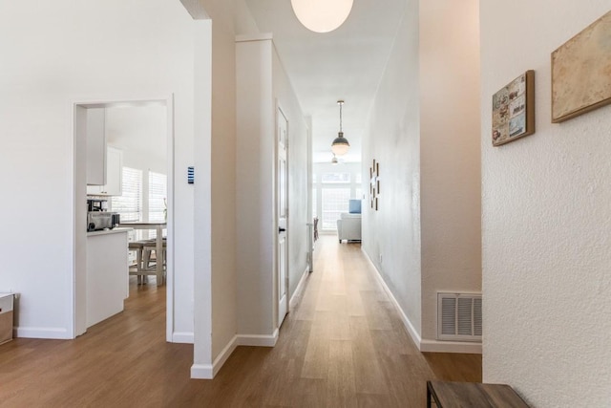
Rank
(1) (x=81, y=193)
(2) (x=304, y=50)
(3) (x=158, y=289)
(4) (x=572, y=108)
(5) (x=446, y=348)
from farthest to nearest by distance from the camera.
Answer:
(3) (x=158, y=289) → (2) (x=304, y=50) → (1) (x=81, y=193) → (5) (x=446, y=348) → (4) (x=572, y=108)

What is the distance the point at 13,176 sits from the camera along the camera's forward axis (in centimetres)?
272

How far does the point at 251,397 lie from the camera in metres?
1.80

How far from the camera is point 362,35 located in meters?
3.29

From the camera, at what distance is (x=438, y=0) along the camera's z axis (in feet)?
7.73

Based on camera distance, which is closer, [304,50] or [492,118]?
[492,118]

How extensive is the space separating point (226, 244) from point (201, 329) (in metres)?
0.62

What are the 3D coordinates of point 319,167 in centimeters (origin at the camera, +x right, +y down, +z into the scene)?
(56, -147, 1216)

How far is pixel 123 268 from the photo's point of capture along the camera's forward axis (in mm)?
3441

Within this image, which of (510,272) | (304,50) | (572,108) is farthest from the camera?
(304,50)

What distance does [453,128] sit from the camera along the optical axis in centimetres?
236

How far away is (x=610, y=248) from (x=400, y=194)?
95.3 inches

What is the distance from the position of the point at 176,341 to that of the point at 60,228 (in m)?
1.46

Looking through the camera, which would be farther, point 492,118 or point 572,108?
point 492,118

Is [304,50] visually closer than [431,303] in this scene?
No

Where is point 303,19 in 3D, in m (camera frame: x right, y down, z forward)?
(-0.01, -1.02, 1.66)

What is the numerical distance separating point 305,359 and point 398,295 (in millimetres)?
1424

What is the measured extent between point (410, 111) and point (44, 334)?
12.6ft

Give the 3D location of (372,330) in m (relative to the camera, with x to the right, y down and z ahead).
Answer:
(0.63, 1.18, 2.80)

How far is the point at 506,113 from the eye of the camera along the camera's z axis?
1129mm

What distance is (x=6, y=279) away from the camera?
2746mm

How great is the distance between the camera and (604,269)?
728mm

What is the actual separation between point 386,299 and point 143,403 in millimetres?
2764
